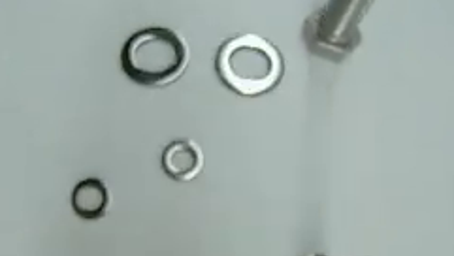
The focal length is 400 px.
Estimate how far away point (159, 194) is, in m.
0.18
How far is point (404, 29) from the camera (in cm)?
22.1
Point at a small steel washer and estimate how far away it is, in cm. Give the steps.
Pixel: (140, 38)
Endpoints: (121, 56), (187, 56)
Apparent size = 187 - 121 = 66 px
Real size ~ 3.4 cm
Depth = focal length * real size / apparent size = 400 * 3.4 / 66 = 20.6 cm
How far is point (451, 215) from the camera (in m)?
0.19
